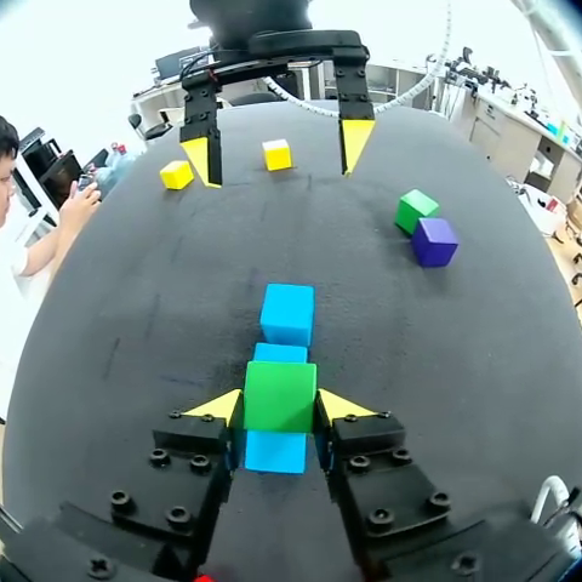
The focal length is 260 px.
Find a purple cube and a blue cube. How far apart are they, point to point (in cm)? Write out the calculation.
Purple cube: pixel (434, 241), depth ≈ 17.3 cm
Blue cube: pixel (289, 303), depth ≈ 16.1 cm
Difference in the image plane ≈ 12.7 cm
Depth difference = 17.3 - 16.1 = 1.2 cm
Distance = sqrt(difference in the image plane^2 + depth difference^2) = sqrt(12.7^2 + 1.2^2) = 12.8 cm
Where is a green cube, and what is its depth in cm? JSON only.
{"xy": [279, 387], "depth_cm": 10.4}
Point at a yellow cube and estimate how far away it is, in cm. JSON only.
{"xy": [176, 175], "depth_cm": 29.0}
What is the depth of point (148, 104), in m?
1.884
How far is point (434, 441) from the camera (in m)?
0.125
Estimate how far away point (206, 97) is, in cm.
13.7
